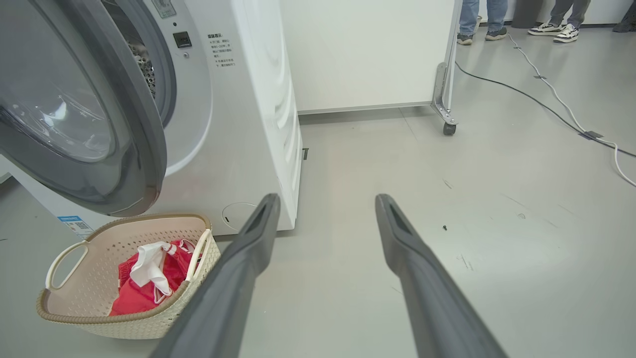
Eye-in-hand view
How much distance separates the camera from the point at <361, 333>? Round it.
44 cm
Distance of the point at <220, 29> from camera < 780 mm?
Yep
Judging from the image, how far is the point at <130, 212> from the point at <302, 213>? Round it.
41 cm
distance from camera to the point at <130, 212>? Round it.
36 cm
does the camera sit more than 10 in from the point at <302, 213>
Yep
